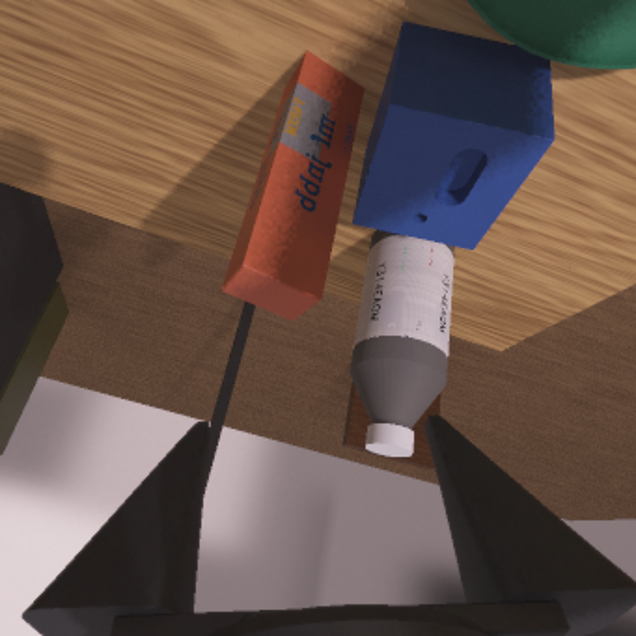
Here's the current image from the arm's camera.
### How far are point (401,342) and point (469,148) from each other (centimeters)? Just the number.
12.5

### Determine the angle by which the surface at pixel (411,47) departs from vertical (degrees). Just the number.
0

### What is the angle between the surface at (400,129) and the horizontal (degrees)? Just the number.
0

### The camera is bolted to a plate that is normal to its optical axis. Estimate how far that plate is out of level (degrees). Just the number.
62

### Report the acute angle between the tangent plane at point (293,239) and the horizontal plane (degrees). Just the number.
90

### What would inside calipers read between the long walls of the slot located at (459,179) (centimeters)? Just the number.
1.6

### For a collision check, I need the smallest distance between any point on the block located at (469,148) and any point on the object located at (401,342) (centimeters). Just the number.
4.9

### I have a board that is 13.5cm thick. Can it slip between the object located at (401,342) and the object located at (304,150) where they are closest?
nope

